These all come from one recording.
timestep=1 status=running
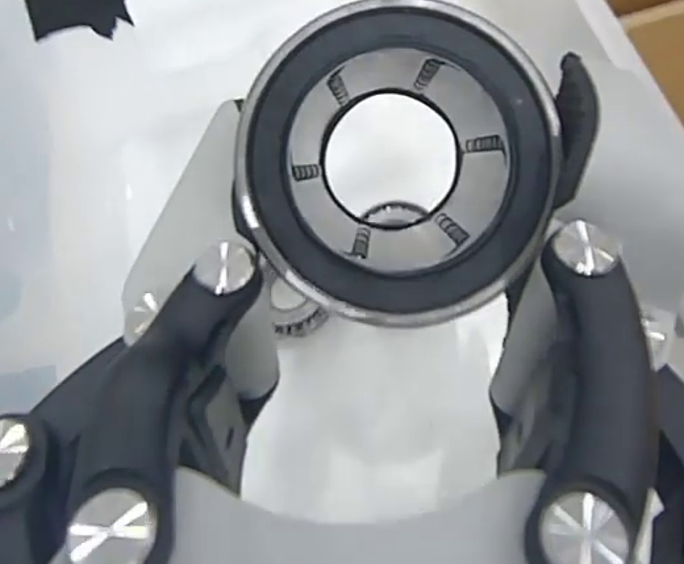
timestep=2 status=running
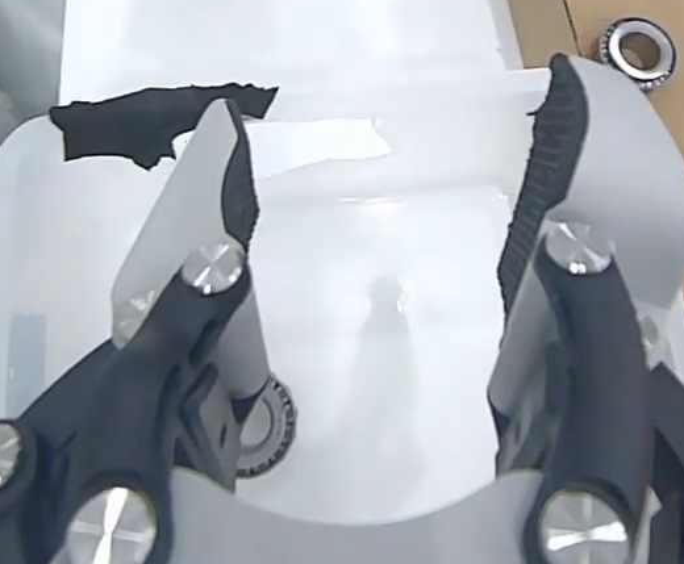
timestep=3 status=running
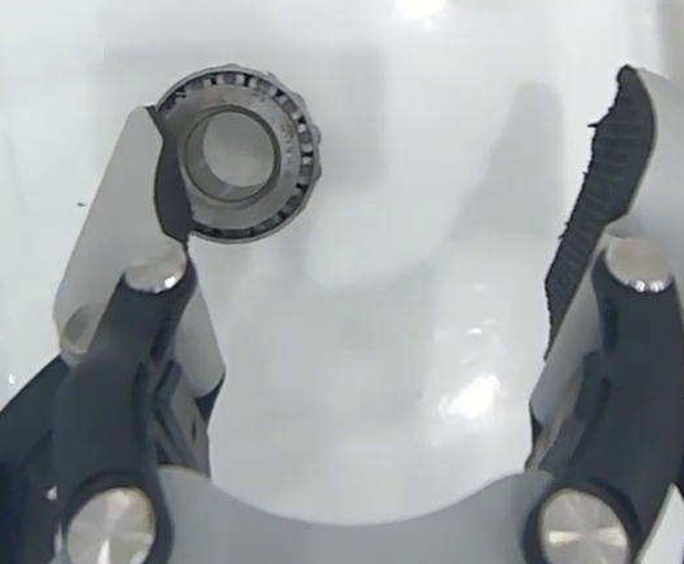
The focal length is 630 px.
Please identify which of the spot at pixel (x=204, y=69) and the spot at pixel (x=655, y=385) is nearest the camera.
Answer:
Of the spot at pixel (x=204, y=69) and the spot at pixel (x=655, y=385), the lower depth value goes to the spot at pixel (x=655, y=385).
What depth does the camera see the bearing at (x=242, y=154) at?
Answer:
The distance from the camera to the bearing at (x=242, y=154) is 14.4 centimetres.
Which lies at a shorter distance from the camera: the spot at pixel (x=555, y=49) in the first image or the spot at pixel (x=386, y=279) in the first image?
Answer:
Of the two, the spot at pixel (x=555, y=49) in the first image and the spot at pixel (x=386, y=279) in the first image, the one nearest the camera is the spot at pixel (x=386, y=279) in the first image.
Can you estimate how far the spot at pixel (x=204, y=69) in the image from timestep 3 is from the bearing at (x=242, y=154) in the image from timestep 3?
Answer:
The distance separating the bearing at (x=242, y=154) in the image from timestep 3 and the spot at pixel (x=204, y=69) in the image from timestep 3 is roughly 2.2 centimetres.
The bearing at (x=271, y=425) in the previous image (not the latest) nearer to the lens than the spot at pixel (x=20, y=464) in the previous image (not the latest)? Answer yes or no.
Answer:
No.
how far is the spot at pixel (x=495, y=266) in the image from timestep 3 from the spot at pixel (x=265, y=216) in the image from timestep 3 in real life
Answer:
From the spot at pixel (x=265, y=216) in the image from timestep 3 to the spot at pixel (x=495, y=266) in the image from timestep 3 it is 5.6 centimetres.
